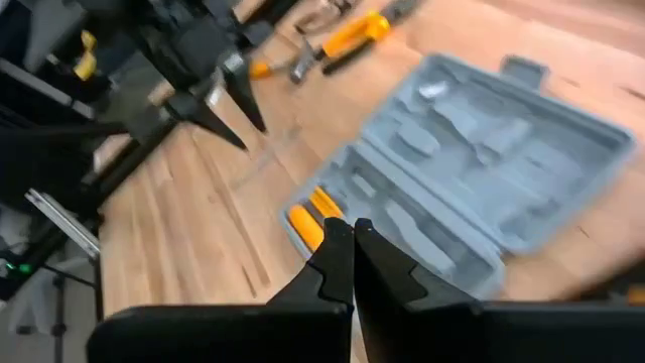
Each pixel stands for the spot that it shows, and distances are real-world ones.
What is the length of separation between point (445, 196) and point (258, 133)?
0.30 meters

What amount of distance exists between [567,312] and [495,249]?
0.23 meters

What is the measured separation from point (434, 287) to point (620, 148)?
259 millimetres

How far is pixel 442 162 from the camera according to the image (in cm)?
30.6

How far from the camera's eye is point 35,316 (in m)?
1.80

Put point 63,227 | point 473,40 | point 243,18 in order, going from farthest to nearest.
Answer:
point 243,18 → point 63,227 → point 473,40

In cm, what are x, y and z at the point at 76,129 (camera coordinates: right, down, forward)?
(-42.0, -9.2, 54.9)

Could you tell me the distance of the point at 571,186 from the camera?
0.803 ft

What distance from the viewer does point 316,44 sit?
1.675ft

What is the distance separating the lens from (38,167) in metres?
0.57

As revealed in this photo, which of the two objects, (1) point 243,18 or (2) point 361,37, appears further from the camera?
(1) point 243,18

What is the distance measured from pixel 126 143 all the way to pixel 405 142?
57.4cm

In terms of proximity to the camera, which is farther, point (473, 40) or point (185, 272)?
point (185, 272)

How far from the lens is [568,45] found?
30.4 centimetres

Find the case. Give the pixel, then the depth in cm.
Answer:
[484,182], 27.6 cm

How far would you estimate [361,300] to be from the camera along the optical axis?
0.282ft

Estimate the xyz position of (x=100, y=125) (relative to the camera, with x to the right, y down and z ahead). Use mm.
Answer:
(-394, -103, 570)

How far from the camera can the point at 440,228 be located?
0.897 feet
